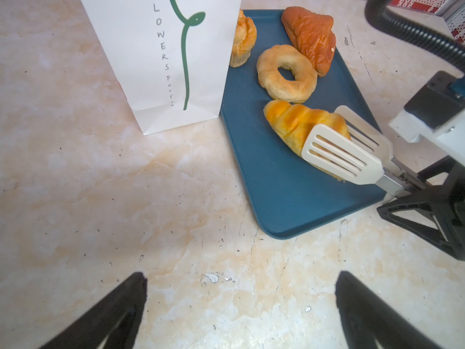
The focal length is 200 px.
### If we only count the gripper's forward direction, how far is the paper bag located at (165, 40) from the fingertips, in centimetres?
I'd say 13.0 cm.

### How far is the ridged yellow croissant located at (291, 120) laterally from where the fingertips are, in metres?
Around 0.069 m to the right.

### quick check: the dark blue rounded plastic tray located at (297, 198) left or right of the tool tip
Confirmed: right.

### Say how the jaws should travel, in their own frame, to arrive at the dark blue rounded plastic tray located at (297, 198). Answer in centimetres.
It's 8.5 cm to the right, 7.1 cm down and 17.6 cm forward in the gripper's frame.

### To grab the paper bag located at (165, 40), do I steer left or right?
Left!

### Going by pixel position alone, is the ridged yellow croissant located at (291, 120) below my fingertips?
No.

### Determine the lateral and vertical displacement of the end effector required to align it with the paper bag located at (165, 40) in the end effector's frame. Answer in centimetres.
The in-plane displacement from the gripper axis to the paper bag located at (165, 40) amounts to 6.0 cm to the left and 10.6 cm up.

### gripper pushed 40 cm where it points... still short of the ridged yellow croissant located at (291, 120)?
No.

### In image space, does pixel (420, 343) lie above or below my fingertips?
Pixel (420, 343) appears below the fingertips in the picture.

